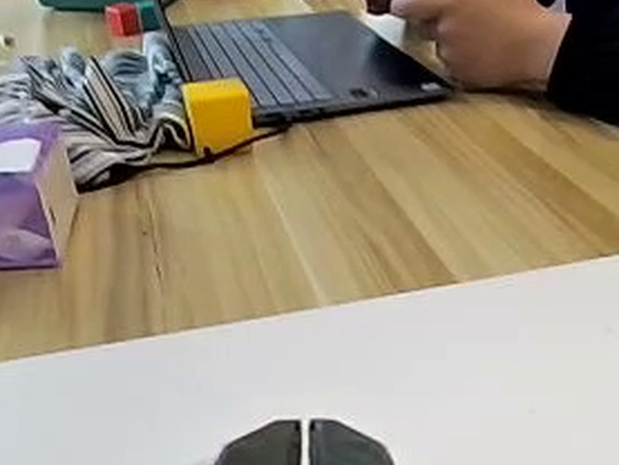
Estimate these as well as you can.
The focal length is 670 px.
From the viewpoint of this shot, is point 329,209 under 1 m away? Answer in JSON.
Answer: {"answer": true}
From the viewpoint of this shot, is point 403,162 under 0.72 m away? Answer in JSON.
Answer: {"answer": true}
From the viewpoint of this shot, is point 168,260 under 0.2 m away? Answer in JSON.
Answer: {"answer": false}
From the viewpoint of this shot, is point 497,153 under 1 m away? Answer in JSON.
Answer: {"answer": true}
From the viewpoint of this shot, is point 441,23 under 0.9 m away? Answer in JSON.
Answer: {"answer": true}
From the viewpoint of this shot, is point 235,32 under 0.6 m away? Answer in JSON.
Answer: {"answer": false}
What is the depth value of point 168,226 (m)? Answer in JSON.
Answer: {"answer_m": 0.466}
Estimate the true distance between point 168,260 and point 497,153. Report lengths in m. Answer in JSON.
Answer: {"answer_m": 0.273}
